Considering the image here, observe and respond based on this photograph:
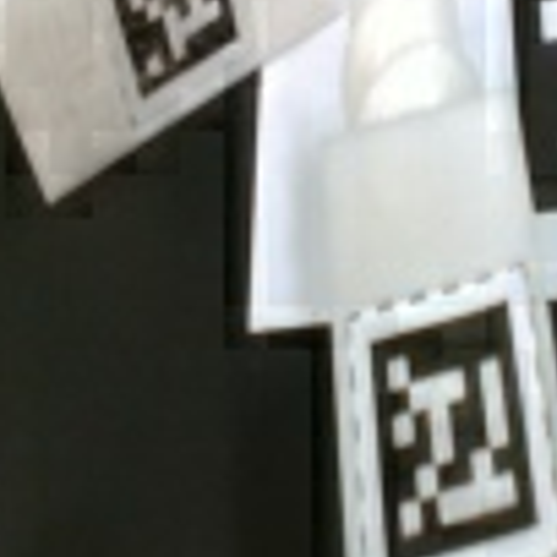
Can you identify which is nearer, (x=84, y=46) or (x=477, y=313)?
(x=477, y=313)

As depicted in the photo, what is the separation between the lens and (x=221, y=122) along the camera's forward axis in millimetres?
175

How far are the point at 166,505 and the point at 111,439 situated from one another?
0.043 ft

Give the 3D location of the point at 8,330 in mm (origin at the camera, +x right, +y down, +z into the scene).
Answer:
(-49, 6, 170)

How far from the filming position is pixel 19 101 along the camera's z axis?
163 millimetres

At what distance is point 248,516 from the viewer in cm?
14.7

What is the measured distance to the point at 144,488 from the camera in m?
0.153

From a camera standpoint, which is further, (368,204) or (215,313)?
(215,313)

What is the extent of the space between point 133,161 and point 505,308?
8.6 centimetres

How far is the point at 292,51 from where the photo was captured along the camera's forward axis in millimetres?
178

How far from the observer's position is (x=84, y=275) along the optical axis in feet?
0.559

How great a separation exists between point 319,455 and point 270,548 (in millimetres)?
12

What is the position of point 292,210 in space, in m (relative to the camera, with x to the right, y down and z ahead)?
(0.003, -0.007, 0.165)

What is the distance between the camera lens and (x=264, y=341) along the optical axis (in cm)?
15.7

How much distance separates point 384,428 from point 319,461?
0.114 ft

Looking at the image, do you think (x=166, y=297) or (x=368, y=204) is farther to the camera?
(x=166, y=297)

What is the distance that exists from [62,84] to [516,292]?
89 millimetres

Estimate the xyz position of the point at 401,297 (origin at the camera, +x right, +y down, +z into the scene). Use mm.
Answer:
(17, 1, 120)

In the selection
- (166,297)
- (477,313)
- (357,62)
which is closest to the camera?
(477,313)

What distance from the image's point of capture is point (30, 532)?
0.155 metres

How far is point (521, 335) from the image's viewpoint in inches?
4.49

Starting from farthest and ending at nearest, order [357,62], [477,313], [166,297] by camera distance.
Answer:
[166,297] → [357,62] → [477,313]
